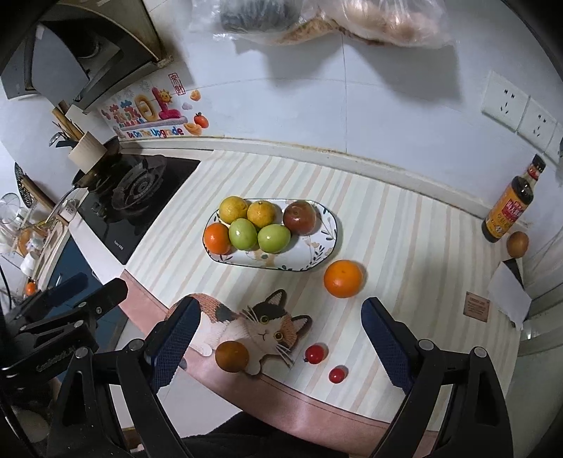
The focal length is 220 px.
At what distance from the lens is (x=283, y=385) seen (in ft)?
1.00

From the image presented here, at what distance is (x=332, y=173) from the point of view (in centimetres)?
51.3

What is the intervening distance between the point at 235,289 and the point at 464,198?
0.55 metres

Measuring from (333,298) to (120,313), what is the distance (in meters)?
1.54

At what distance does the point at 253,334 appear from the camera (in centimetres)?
36.0

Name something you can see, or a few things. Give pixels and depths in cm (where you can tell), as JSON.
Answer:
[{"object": "oval floral plate", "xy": [325, 246], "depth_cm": 40.2}, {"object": "white paper", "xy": [508, 296]}, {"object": "brown fruit", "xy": [517, 243]}, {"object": "brownish-orange fruit", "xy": [232, 356], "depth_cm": 29.9}, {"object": "loose orange", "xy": [343, 279], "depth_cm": 33.2}, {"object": "gas stove", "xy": [137, 190], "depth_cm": 62.7}]

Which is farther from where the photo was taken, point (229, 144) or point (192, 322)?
point (229, 144)

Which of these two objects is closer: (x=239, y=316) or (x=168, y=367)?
(x=168, y=367)

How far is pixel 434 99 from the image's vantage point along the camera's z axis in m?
0.25

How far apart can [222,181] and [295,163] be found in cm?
20.5

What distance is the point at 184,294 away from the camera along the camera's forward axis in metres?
0.42

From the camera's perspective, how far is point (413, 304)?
12.87 inches

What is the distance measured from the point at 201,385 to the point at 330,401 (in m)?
1.05

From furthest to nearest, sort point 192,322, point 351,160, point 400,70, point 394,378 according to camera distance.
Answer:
point 351,160 > point 400,70 > point 192,322 > point 394,378

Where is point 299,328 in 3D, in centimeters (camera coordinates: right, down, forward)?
(3.4, 15.2, 35.1)

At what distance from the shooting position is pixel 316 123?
44.0cm

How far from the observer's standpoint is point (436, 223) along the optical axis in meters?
0.39

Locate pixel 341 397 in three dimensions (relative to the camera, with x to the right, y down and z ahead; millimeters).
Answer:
(100, 256, 276)
